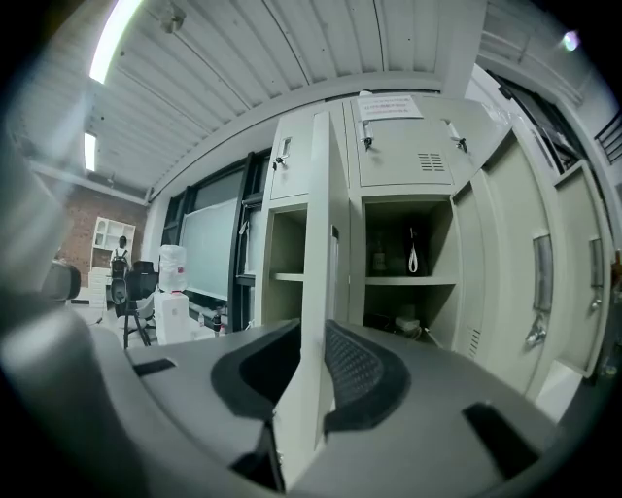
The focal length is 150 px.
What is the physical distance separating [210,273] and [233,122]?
1971 mm

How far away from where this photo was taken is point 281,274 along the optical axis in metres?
0.45

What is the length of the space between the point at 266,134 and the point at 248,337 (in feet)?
6.38

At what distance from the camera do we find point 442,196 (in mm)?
296

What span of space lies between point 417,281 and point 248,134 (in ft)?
6.62

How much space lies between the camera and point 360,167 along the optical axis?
0.38m

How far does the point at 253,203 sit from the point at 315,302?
63.00 inches

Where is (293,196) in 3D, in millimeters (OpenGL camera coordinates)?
(-61, 164, -438)

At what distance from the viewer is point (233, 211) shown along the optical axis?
1.67m

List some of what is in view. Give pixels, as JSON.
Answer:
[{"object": "half-open locker door", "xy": [321, 213]}]

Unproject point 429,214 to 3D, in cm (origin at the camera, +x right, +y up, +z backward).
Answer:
(40.6, 12.6, -43.3)

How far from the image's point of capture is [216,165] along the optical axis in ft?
5.96

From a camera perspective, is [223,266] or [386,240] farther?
[223,266]

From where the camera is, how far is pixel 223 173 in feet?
6.30

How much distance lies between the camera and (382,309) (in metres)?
0.65

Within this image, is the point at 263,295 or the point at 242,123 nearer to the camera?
the point at 263,295

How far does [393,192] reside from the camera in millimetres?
336
